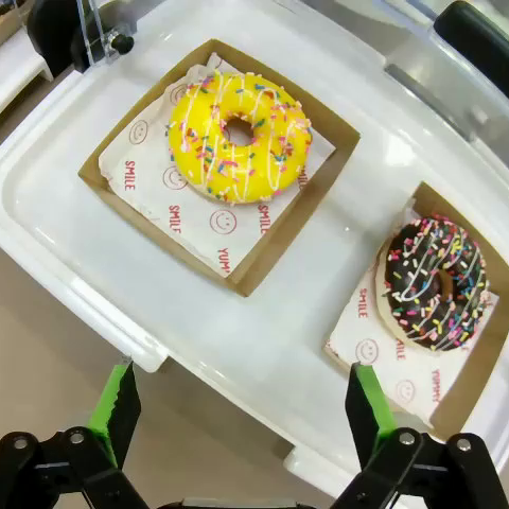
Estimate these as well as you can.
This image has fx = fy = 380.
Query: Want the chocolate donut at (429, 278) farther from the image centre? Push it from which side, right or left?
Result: Left
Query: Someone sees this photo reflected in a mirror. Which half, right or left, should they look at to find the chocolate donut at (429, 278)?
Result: Left
